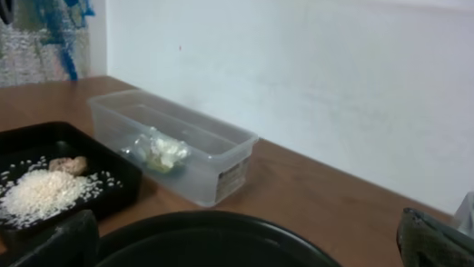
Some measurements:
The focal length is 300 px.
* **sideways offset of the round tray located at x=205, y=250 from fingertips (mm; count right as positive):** -56
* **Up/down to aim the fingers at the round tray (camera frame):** down
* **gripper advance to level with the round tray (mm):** 209
